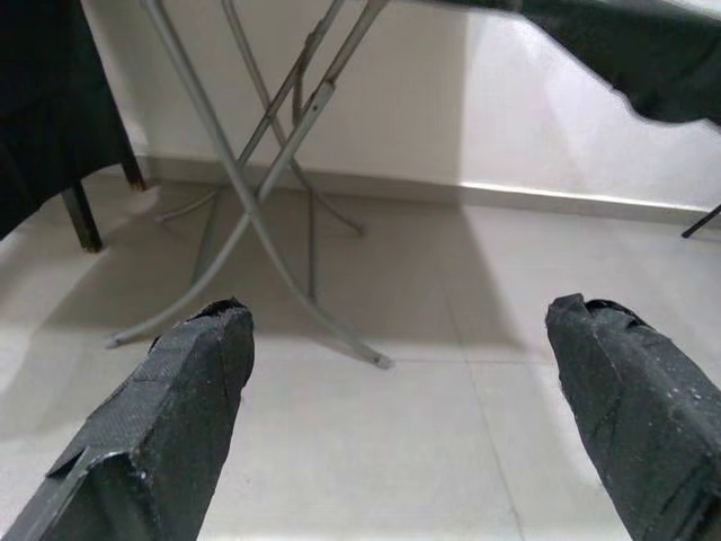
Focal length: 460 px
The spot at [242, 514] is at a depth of 780 millimetres.
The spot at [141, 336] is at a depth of 1007 millimetres.
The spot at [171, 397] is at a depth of 67 millimetres.
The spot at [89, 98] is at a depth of 1000 millimetres.
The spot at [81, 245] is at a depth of 1176 millimetres.
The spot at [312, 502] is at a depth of 811 millimetres.
